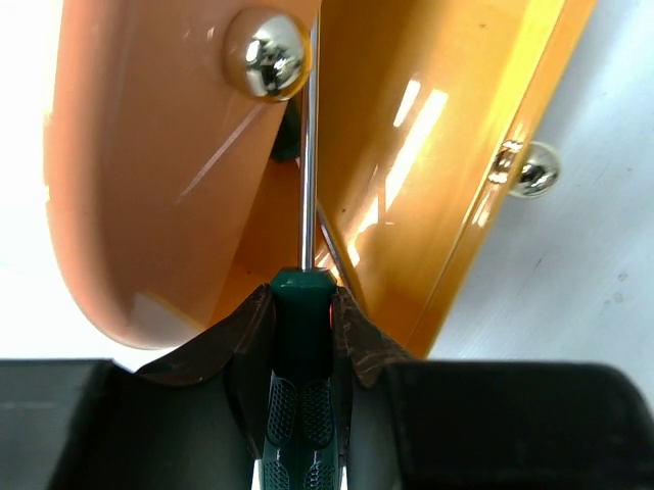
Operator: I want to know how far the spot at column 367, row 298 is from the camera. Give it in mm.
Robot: approximately 219 millimetres
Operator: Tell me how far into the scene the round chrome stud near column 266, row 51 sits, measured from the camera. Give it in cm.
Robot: approximately 9.7 centimetres
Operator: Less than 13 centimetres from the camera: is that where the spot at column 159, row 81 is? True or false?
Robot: true
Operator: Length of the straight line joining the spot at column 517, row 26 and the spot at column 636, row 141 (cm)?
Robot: approximately 14.1 centimetres
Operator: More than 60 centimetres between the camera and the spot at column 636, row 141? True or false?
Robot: false
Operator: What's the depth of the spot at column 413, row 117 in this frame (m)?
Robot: approximately 0.196 metres
